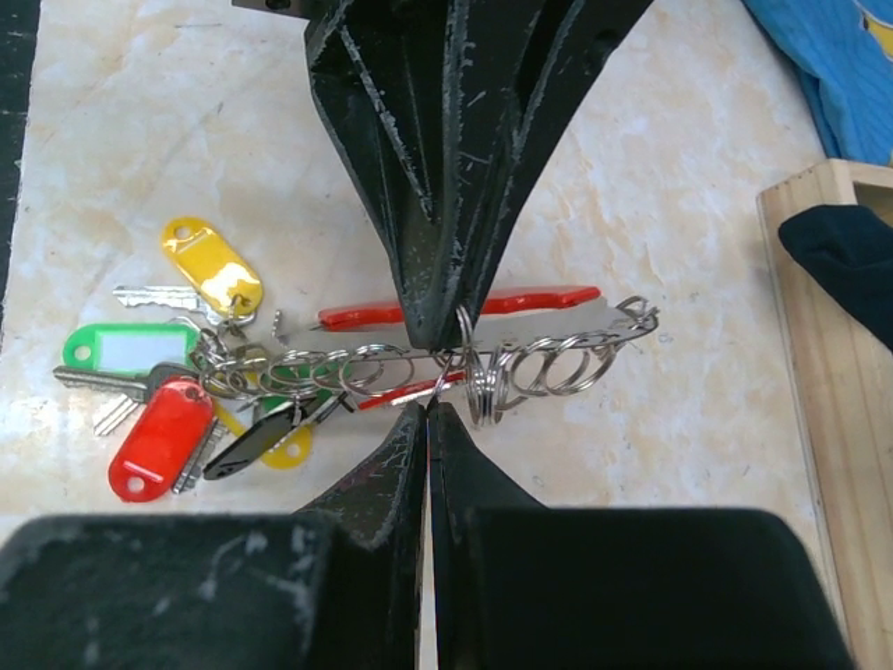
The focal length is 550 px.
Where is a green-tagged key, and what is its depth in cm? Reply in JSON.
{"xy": [103, 348], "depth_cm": 20.6}
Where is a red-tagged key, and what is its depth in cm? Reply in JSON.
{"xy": [172, 426], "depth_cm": 19.9}
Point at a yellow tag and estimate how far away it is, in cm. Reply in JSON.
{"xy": [225, 279], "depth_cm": 22.5}
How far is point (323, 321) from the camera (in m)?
0.23
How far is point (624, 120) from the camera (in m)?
0.33
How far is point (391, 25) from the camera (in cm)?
12.3
